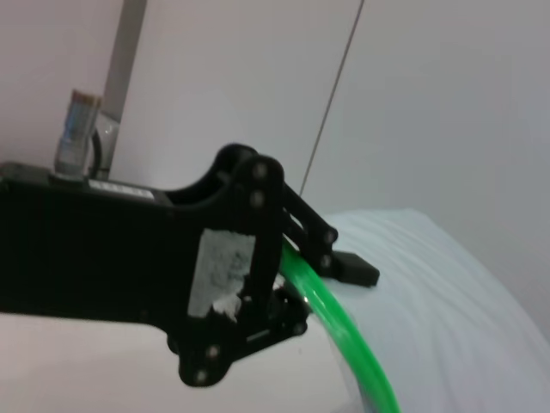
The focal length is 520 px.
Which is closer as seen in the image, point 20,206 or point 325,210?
point 20,206

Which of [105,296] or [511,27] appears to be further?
[511,27]

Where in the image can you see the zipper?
(349, 340)

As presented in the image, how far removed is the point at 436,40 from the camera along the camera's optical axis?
474 millimetres

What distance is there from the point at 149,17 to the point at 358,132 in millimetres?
458

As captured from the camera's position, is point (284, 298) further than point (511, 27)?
No

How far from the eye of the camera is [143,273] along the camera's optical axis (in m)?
0.171

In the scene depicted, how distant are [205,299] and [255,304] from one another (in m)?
0.021

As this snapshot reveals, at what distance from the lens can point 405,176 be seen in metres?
0.497

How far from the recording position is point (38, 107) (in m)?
0.770

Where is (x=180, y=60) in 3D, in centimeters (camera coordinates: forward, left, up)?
(75.8, 14.5, 21.3)

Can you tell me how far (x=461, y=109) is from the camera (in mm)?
459

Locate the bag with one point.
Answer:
(455, 310)

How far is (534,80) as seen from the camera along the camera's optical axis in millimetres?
420

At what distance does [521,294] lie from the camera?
0.428 metres

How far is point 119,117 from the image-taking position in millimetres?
887

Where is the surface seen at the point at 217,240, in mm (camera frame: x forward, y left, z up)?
(179, 22, -11)

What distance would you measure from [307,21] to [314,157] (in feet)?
0.501

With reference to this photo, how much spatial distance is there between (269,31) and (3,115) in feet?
1.308
